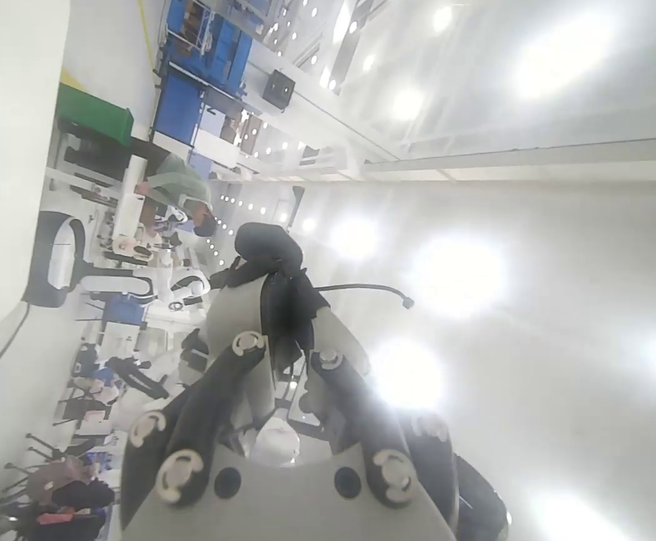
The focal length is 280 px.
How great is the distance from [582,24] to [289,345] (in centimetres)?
546.6

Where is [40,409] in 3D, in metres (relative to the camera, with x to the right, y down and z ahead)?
(-3.576, 1.725, 2.955)

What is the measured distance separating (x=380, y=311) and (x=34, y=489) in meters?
5.109

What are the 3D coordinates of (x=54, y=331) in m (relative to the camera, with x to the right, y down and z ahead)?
(-3.192, 0.714, 2.834)

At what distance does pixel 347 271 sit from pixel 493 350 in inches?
113.63

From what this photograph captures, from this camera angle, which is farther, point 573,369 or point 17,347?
point 573,369

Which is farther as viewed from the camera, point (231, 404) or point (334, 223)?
point (334, 223)

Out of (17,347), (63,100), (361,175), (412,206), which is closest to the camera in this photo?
(63,100)

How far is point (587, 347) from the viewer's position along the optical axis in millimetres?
3376

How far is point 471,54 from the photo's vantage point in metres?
4.759

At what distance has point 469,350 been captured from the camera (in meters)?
4.166

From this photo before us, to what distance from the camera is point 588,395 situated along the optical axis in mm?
3286

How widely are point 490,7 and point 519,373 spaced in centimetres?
517.3

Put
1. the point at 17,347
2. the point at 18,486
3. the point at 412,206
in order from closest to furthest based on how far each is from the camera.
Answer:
the point at 17,347
the point at 18,486
the point at 412,206

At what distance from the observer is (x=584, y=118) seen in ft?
12.035

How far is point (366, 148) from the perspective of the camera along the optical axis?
20.744 feet

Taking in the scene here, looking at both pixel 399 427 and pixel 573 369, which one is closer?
pixel 399 427

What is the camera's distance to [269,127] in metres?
7.270

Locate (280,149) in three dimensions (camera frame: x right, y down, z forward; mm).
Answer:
(-1342, -3211, 7519)

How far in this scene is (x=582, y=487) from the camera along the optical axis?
3153 millimetres

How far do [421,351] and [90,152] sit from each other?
15.691ft

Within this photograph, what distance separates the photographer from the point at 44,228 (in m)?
1.714

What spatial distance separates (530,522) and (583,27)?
18.230 feet
